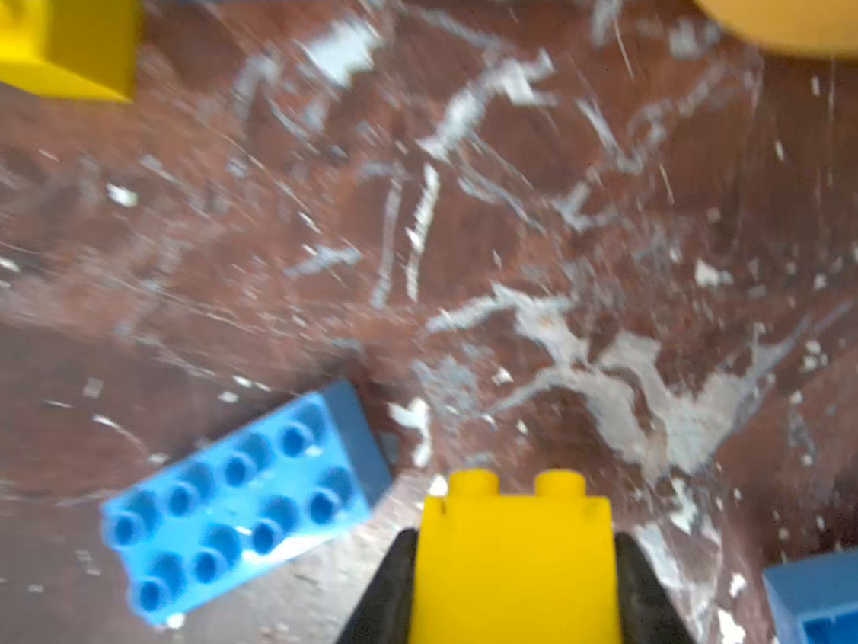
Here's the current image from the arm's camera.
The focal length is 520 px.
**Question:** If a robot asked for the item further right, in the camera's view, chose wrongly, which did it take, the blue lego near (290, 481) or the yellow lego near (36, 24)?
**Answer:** The yellow lego

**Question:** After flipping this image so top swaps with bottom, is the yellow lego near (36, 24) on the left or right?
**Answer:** Left

